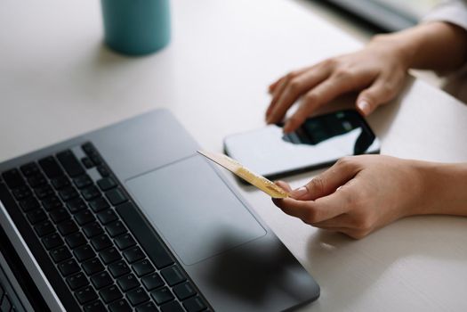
> Width across the black keyboard key at (145, 235), please. Measure in meters.
Approximately 0.015 metres
> How long is the black smartphone at (302, 143) in actual size? Measure in meters.
Approximately 0.136 metres
> If you measured the gold credit card at (245, 174) with a tape, what would you get along its longest side? Measure in meters.
Approximately 0.080 metres
